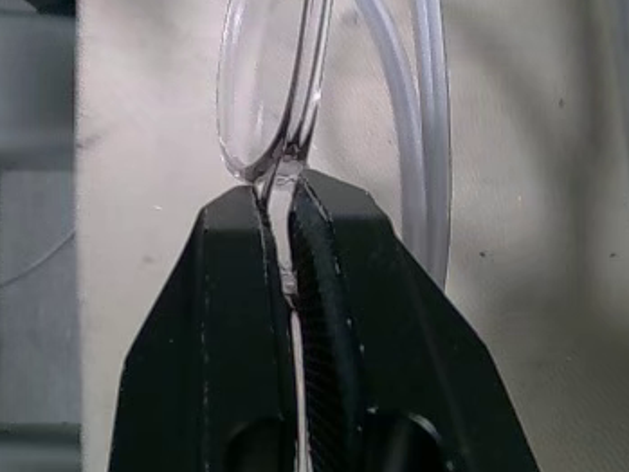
How far into the scene is the point at column 98, row 170, counting from the camera? Reply in plain English.
16.2 cm or so.
Work out how far the point at column 583, row 56 is from the camera's viewpoint. Reply in plain English.
12.8 cm or so.
Give me the range from the camera to the point at column 460, row 406. Reply in plain English.
Close to 6.7 cm.
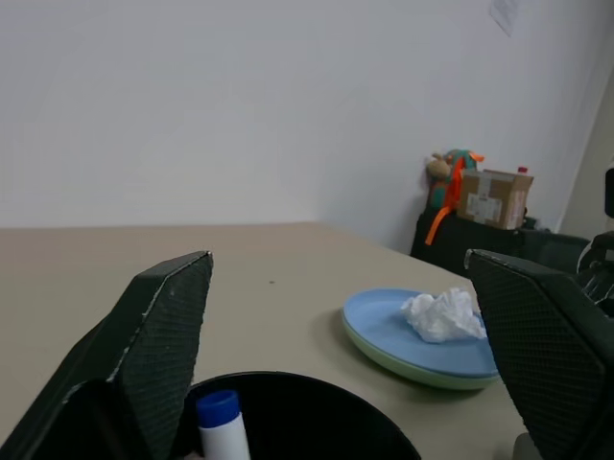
How far into the scene is the crumpled white tissue at pixel column 441, row 314, counting from the camera? Reply in plain English.
40.1 cm or so.
Work out how far the point at column 444, row 395 is from the camera's viewpoint. Reply in plain English.
32.6 cm or so.
Give me the range from the camera to the point at column 571, row 299. Reply in plain English.
Close to 6.8 cm.
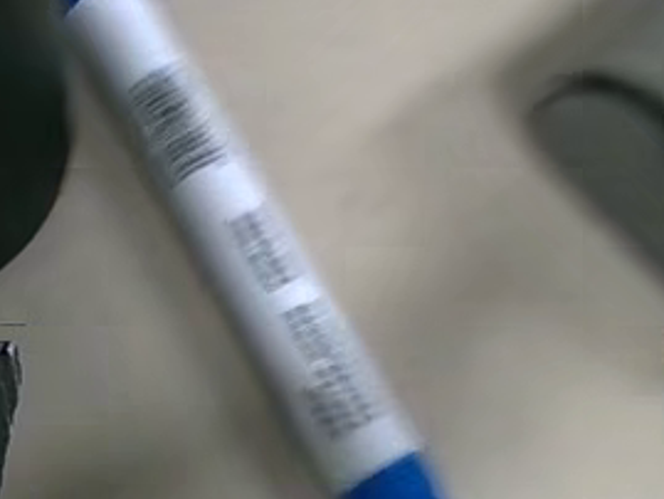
How far into the scene is the point at column 485, row 384, counting from the camera? Reply in plain English.
15.3 cm or so.
Work out how far the point at column 277, row 114 is from the camera's viewpoint. Reply in plain English.
16.7 cm or so.
Give me the range from the camera to the point at column 324, row 226. Reply in plain English.
Close to 16.0 cm.
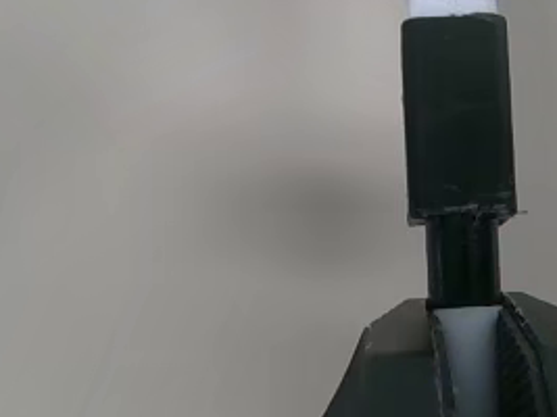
How far into the scene is the black cap at pixel column 462, row 146, counting from the camera? Reply in plain English.
9.1 cm or so.
Work out how far the point at column 416, row 1 is from the camera's viewpoint. Reply in plain English.
9.8 cm or so.
Give me the range from the camera to the point at column 482, row 234. Reply in plain English.
Close to 9.1 cm.
